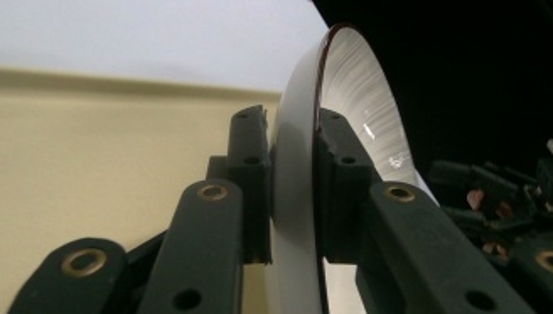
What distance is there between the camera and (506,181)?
400 mm

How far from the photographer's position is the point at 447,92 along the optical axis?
1.20m

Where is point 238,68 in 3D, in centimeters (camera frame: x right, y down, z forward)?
(-3.6, -8.2, 33.7)

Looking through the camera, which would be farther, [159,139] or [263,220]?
[159,139]

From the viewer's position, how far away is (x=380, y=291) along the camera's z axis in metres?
0.07

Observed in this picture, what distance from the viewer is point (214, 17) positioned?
35.5cm

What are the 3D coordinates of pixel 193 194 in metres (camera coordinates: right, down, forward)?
(-0.017, 0.008, 0.075)

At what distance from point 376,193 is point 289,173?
0.088 ft

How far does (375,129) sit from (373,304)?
0.490 ft

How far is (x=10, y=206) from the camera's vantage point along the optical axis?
0.14m

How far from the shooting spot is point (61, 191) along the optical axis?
160mm

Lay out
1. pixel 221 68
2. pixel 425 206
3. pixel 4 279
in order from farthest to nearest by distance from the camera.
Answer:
pixel 221 68, pixel 4 279, pixel 425 206

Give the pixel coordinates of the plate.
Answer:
(363, 90)

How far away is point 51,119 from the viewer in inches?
6.84

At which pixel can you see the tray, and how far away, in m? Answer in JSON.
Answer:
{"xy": [73, 166], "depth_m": 0.170}

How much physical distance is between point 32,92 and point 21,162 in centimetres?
3.8

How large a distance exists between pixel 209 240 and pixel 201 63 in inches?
10.14

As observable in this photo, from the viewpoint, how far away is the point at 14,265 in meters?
0.13

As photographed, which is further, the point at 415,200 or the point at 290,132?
the point at 290,132
